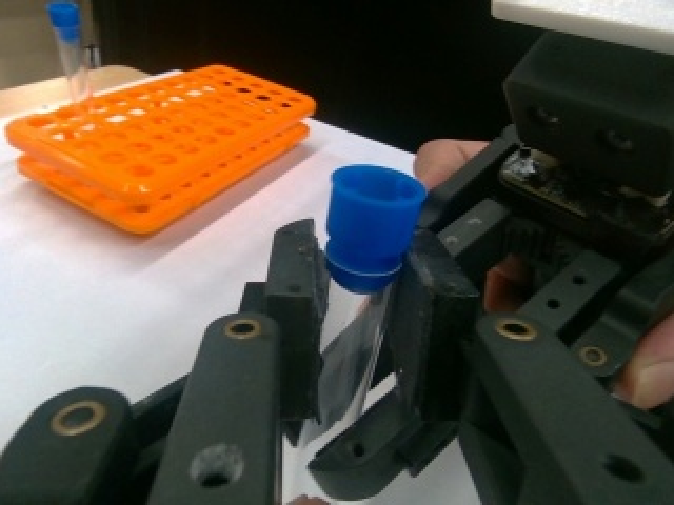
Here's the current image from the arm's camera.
**Question:** Between the tube at (352, 350) and pixel (106, 30), what's the distance? Use a full sentence.
**Answer:** The segment joining the tube at (352, 350) and pixel (106, 30) has a length of 152.8 centimeters.

**Question:** Which is the more distant of pixel (630, 165) and the tube at (352, 350)? Use a full sentence.
**Answer:** In this photo, of pixel (630, 165) and the tube at (352, 350), the more distant one is pixel (630, 165).

**Question:** Tell me if pixel (635, 304) is nearer to the camera than 20 centimeters.
**Answer:** yes

**Question:** Which is the more faraway one, pixel (344, 426) or pixel (146, 285)? Use a full sentence.
**Answer:** Comparing how far pixel (344, 426) and pixel (146, 285) are from the camera, the farther is pixel (146, 285).

